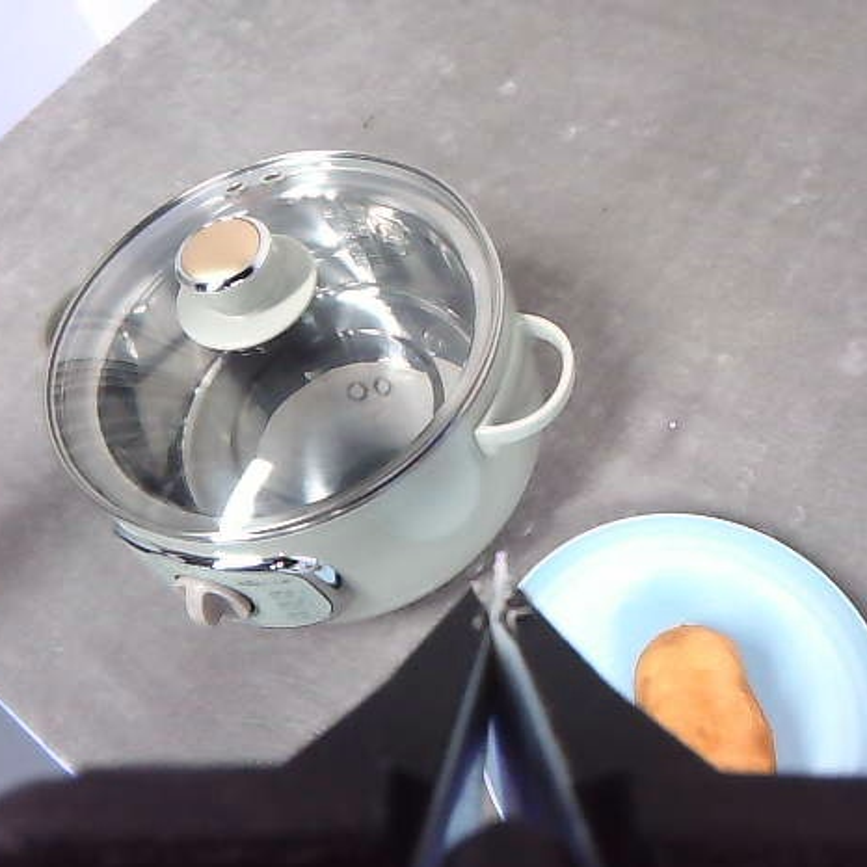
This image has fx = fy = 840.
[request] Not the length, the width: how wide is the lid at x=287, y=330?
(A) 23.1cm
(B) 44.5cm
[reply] A
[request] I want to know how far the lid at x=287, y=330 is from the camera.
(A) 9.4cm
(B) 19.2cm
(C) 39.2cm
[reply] C
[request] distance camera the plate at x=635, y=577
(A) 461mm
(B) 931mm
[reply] A
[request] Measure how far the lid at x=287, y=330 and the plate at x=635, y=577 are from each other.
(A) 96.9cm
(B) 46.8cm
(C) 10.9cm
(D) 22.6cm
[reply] D
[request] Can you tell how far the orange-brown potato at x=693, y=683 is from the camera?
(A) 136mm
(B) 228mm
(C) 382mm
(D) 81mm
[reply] C
